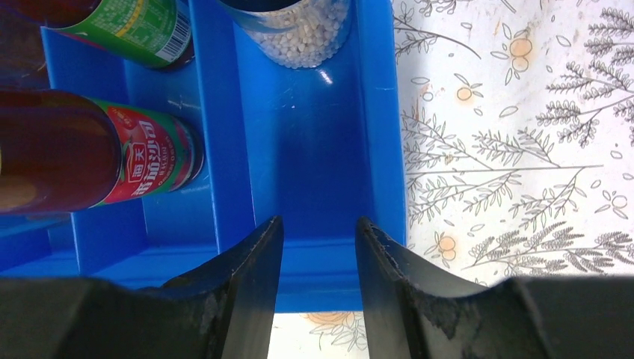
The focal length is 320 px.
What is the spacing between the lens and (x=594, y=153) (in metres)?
0.197

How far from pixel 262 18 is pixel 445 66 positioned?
0.123 metres

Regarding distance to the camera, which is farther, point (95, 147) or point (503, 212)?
point (503, 212)

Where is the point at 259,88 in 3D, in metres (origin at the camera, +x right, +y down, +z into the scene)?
(-0.040, -0.063, 0.215)

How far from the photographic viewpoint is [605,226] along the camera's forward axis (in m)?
0.200

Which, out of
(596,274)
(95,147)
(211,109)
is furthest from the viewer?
(596,274)

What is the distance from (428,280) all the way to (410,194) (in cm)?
14.3

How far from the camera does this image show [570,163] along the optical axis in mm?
199

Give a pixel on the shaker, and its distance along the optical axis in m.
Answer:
(306, 26), 0.154 m

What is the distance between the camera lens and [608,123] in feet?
0.639

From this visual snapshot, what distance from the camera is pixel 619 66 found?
192 mm

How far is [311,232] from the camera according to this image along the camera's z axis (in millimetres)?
219

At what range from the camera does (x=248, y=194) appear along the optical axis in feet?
0.716

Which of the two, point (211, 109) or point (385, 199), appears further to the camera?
point (211, 109)

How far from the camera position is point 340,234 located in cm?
21.6

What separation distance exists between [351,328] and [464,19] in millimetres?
217

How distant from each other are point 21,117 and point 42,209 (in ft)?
0.119

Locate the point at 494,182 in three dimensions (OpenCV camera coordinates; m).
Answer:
(0.112, 0.000, 0.206)
